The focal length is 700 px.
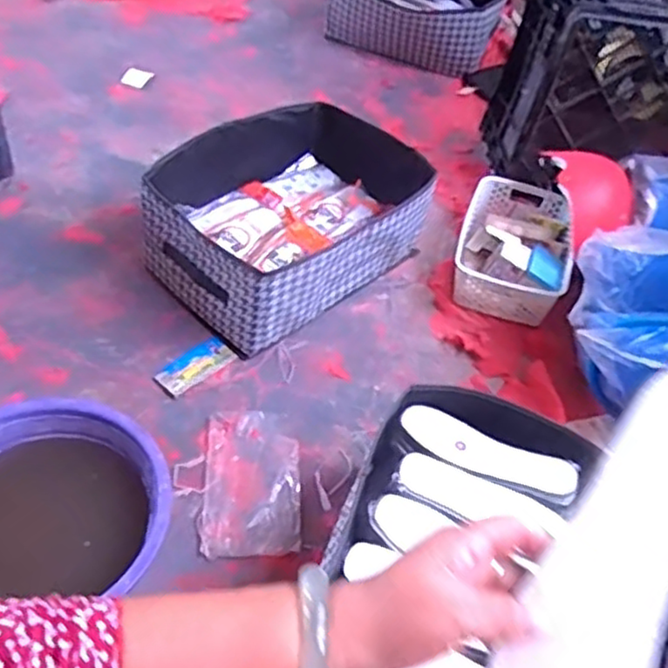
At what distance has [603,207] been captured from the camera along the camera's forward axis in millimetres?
1206

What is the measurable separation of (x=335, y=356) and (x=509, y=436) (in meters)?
0.349

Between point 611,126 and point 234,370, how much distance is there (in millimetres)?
879

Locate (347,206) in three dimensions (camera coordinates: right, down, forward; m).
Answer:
(0.025, -0.237, 1.294)

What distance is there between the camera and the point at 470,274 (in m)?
1.215

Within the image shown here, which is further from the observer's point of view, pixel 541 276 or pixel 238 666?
pixel 541 276

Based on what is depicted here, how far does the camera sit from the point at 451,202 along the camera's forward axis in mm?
1423

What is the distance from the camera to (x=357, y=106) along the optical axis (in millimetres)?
1629

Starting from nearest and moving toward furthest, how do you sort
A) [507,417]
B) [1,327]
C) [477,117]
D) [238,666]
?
1. [238,666]
2. [507,417]
3. [1,327]
4. [477,117]

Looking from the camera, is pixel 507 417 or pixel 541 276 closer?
pixel 507 417

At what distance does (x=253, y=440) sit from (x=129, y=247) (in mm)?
461

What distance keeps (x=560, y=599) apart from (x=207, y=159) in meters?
0.969

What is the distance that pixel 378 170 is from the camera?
4.258ft

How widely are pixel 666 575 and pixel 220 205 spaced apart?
102.4cm

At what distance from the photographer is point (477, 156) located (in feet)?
5.168

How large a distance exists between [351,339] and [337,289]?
0.287 ft

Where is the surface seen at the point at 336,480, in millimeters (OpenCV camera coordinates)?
(3, 205, 974)

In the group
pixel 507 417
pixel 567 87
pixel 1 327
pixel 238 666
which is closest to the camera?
pixel 238 666

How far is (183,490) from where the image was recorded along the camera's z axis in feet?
3.089

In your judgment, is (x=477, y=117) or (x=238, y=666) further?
(x=477, y=117)

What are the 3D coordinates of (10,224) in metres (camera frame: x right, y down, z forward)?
(-0.576, -0.195, 1.242)

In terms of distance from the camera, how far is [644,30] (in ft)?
3.938

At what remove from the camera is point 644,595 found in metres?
0.355
